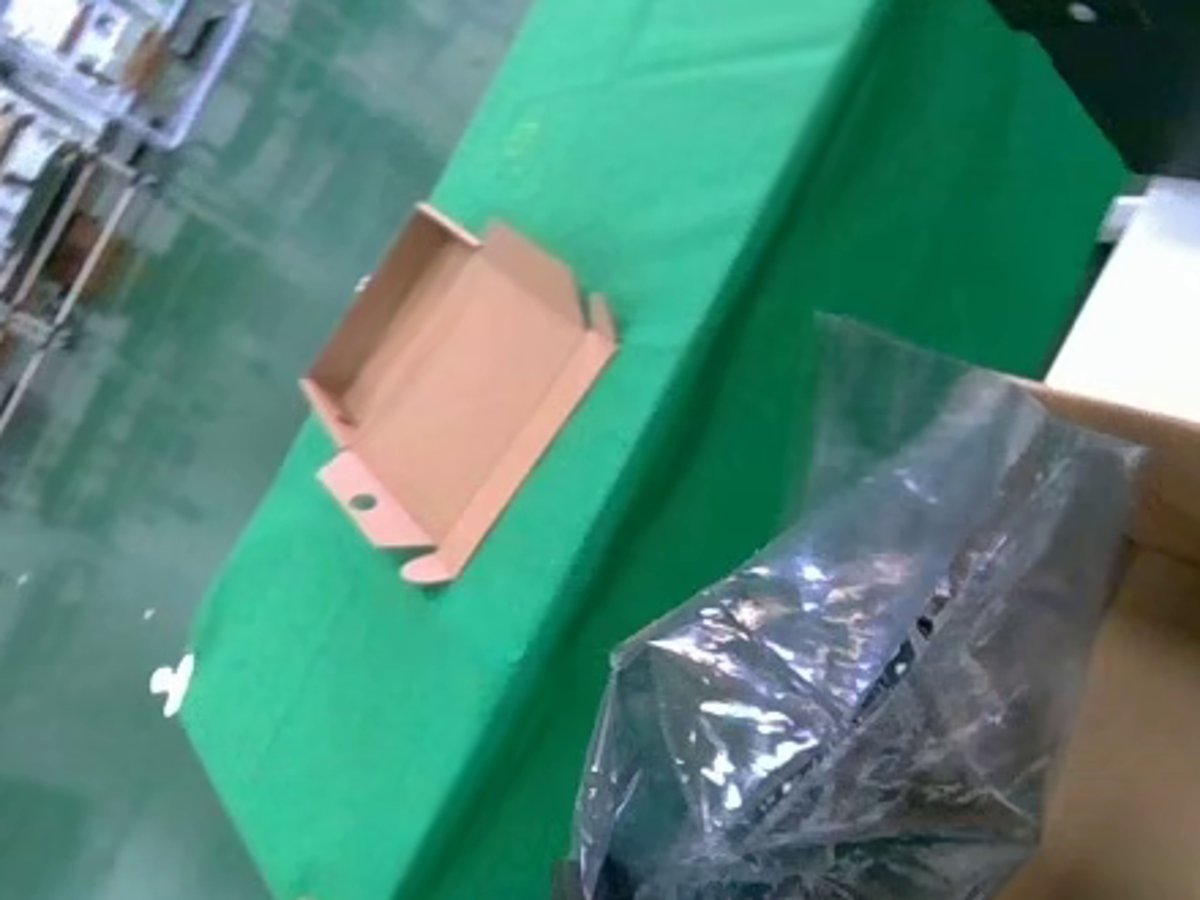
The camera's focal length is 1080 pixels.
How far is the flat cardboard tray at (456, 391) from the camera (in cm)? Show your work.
Real span: about 29.5 cm
Edges: (349, 520), (538, 250)
Span in the image = sqrt((538 - 349)^2 + (520 - 250)^2) = 330 px
Depth = focal length * real span / span in the image = 1080 * 29.5 / 330 = 96.5 cm
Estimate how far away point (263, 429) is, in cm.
385.6
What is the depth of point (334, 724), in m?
0.96
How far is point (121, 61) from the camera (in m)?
6.52
